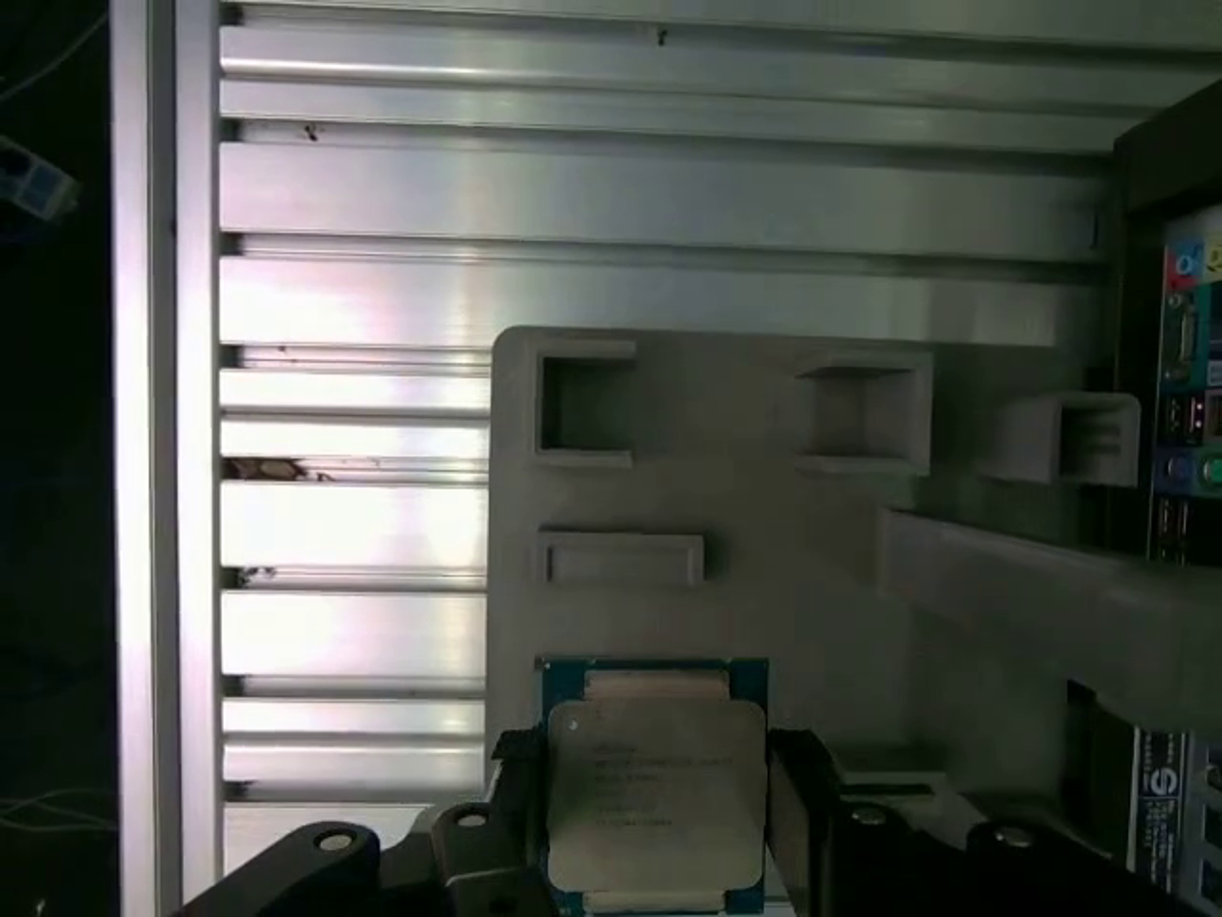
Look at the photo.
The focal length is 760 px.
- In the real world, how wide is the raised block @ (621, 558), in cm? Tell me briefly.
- The physical width of the raised block @ (621, 558) comes out to 1.9 cm.
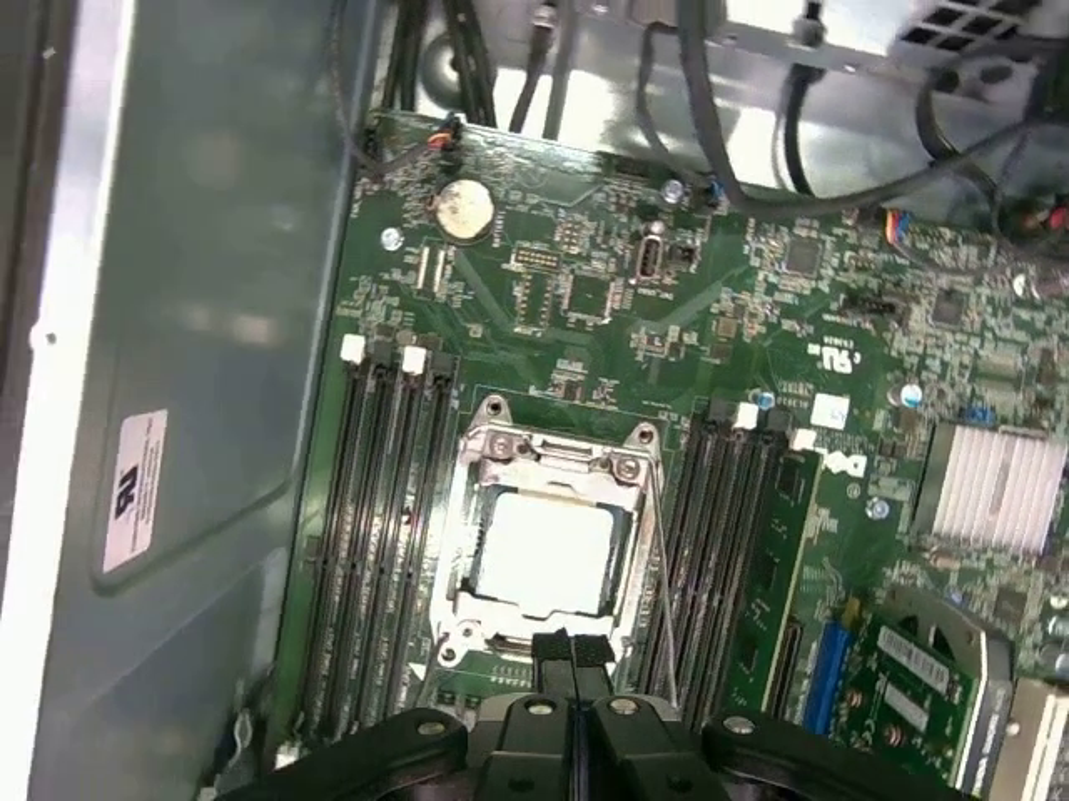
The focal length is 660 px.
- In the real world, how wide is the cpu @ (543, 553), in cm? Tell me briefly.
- The physical width of the cpu @ (543, 553) comes out to 4.6 cm.
